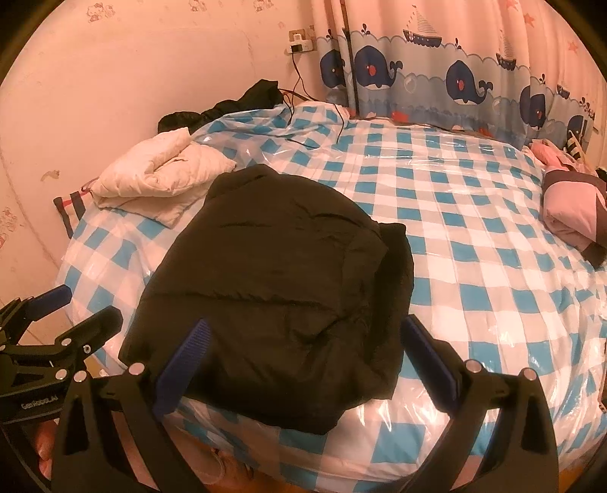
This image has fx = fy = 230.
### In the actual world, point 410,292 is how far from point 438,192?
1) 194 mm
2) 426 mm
2

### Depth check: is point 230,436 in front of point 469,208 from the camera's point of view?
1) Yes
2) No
1

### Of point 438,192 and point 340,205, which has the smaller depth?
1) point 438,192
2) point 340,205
2

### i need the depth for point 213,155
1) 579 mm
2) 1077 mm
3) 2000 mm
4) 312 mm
1

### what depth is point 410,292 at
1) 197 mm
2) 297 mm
2

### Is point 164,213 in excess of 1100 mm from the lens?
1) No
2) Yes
1

